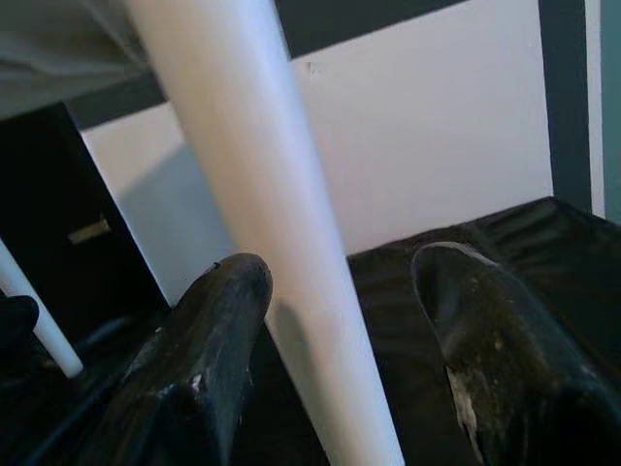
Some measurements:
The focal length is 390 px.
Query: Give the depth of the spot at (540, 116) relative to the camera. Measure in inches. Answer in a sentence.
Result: The spot at (540, 116) sits 25.8 in from the camera.
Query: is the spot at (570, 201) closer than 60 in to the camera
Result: yes
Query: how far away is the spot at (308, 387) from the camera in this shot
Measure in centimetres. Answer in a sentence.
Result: Seen from the camera, the spot at (308, 387) lies at a depth of 17.2 cm.
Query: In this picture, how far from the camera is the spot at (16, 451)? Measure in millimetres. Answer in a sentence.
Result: From the viewpoint of this photo, the spot at (16, 451) is 496 mm away.
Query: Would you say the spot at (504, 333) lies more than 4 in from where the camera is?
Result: no
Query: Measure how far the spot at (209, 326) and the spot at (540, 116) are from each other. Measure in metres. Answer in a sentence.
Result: The spot at (209, 326) and the spot at (540, 116) sit about 0.741 m from each other.
